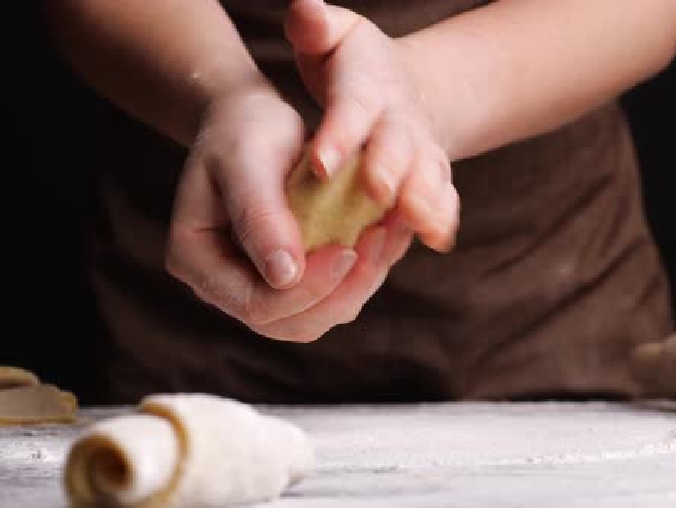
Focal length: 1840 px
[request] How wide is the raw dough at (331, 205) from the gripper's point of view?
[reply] 5.5cm
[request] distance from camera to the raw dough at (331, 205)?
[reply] 94.9cm
